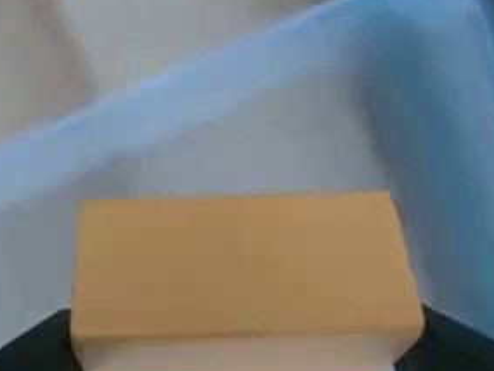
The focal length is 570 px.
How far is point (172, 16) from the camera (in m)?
0.20
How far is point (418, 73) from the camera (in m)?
0.18
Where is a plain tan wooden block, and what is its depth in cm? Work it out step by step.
Location: (243, 292)
Edge pixels: (74, 295), (415, 286)
Span in the image = sqrt((415 - 74)^2 + (295 - 286)^2) = 341 px
Real span ≈ 6.3 cm
Depth = focal length * real span / span in the image = 570 * 6.3 / 341 = 10.5 cm
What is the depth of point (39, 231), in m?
0.20
